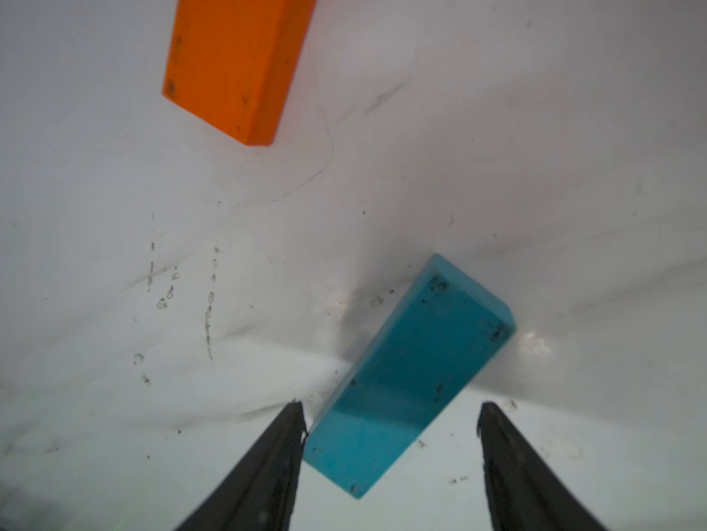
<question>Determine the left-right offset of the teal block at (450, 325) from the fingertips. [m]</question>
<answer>right by 0.017 m</answer>
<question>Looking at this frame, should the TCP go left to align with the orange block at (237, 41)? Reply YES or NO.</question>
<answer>YES</answer>
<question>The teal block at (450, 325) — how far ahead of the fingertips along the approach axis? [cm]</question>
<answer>0.6 cm</answer>
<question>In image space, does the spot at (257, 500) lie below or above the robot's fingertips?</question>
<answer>below</answer>
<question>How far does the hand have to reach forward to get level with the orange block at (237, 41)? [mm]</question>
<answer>29 mm</answer>
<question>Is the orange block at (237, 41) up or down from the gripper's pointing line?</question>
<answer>up</answer>
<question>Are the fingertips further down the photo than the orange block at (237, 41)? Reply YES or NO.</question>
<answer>YES</answer>
